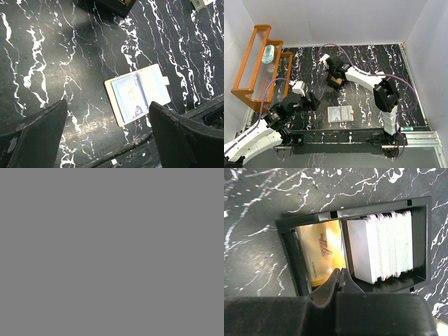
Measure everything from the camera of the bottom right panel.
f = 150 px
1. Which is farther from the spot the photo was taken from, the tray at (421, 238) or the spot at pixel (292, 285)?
The spot at pixel (292, 285)
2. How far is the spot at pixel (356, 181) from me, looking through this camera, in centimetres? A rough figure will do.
22 centimetres
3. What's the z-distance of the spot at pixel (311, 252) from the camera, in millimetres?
207 millimetres
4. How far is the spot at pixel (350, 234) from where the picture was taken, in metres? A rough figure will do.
0.21 metres
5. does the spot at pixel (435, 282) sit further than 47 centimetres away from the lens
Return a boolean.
False
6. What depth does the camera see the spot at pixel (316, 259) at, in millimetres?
213 millimetres
